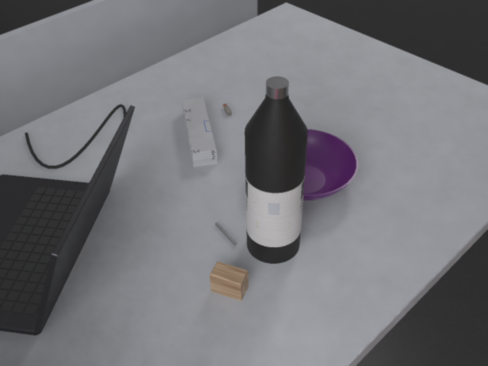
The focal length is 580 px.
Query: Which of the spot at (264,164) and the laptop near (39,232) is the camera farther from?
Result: The laptop near (39,232).
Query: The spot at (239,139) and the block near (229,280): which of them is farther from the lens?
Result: The spot at (239,139).
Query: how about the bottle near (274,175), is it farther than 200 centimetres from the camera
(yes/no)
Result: No.
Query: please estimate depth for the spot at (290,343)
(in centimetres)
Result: 81.9 centimetres.
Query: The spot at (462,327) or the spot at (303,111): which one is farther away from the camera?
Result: The spot at (462,327).
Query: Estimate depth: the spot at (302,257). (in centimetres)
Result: 93.7 centimetres.
